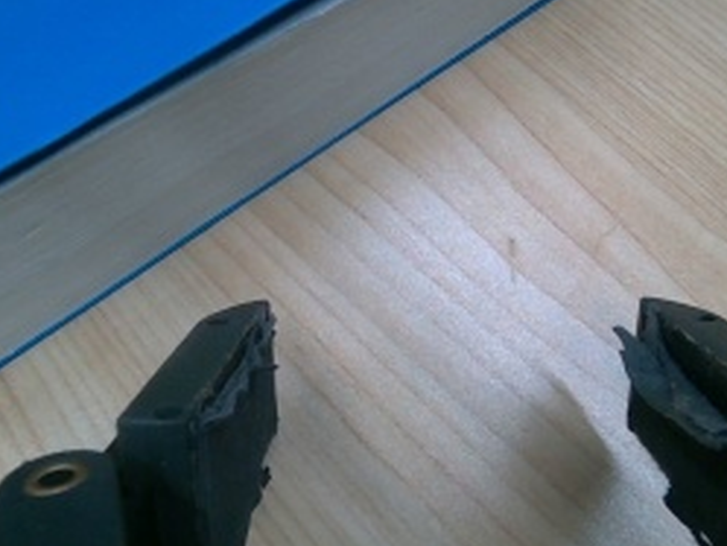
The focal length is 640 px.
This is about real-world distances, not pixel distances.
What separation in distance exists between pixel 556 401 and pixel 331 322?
4.3 cm

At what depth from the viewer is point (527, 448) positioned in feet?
0.353

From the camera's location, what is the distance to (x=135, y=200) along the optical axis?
10.3 centimetres

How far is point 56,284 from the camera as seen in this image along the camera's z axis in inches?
4.10

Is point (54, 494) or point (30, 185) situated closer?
point (54, 494)

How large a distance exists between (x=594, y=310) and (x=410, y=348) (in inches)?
1.46

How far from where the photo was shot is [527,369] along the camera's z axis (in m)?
0.114

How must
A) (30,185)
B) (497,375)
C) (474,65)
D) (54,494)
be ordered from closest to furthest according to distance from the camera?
(54,494)
(30,185)
(497,375)
(474,65)

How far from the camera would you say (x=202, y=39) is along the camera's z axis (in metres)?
0.092

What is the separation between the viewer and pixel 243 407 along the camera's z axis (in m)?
0.076

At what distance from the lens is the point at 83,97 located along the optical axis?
8.7 cm

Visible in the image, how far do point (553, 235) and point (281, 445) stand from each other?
0.219ft

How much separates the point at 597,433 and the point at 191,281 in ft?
0.255

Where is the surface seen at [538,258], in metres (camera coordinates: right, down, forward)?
(0.035, -0.003, 0.124)

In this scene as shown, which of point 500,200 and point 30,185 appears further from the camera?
point 500,200

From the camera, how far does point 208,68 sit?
0.307ft

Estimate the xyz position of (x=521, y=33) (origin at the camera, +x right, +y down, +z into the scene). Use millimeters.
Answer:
(38, -57, 150)

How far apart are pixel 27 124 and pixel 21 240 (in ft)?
0.056

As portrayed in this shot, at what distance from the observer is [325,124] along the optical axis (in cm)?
12.5

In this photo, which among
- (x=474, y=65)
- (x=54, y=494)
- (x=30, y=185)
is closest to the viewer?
(x=54, y=494)

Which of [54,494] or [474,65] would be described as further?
[474,65]

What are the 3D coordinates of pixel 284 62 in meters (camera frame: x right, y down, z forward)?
(-0.012, -0.034, 0.104)
